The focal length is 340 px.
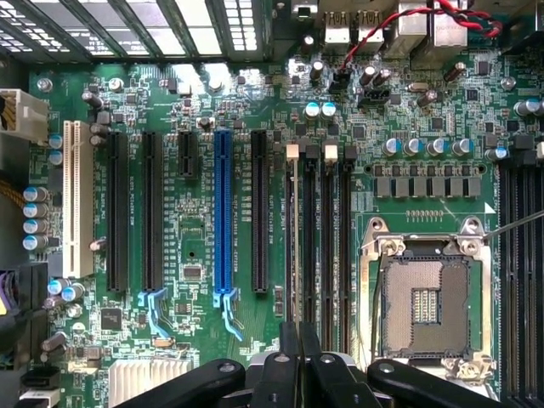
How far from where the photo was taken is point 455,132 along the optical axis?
0.194 m

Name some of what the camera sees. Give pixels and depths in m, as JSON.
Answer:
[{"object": "white end clips", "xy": [293, 152], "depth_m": 0.176}, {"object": "open processor socket", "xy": [425, 297], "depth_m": 0.192}]

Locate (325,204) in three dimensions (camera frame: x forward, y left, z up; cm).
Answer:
(19.3, -3.1, 0.2)

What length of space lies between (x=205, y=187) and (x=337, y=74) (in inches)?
3.80

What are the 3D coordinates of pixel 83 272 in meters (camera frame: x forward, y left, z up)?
(0.183, 0.103, -0.036)

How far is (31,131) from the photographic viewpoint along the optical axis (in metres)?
0.181

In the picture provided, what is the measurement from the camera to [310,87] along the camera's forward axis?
0.195 m

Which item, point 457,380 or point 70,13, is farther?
point 457,380

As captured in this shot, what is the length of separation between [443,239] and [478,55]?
0.361 ft

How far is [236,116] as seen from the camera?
0.195 metres

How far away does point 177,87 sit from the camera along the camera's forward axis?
196 mm

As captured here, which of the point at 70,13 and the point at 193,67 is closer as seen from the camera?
the point at 70,13

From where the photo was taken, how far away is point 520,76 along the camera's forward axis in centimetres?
19.4

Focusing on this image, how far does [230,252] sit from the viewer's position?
0.623 feet

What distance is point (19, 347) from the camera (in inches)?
6.73

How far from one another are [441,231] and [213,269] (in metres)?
0.134

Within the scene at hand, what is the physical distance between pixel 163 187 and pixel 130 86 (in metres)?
0.063
